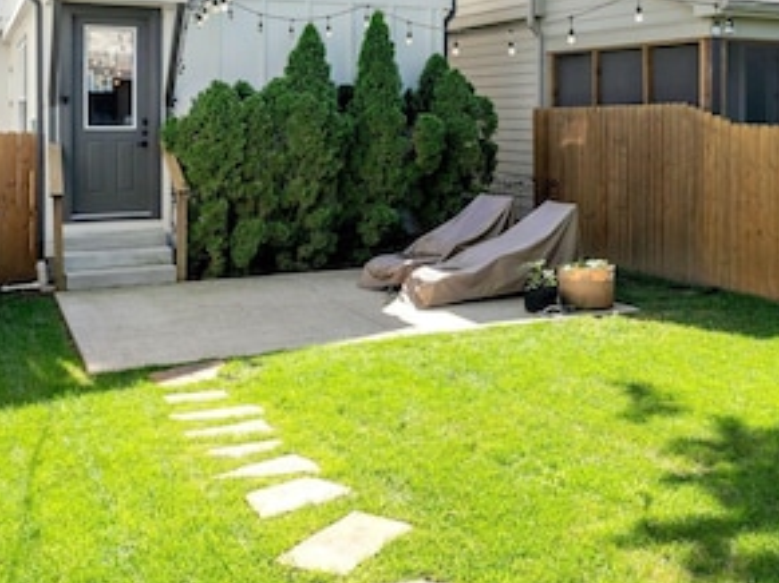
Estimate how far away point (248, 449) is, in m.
4.89
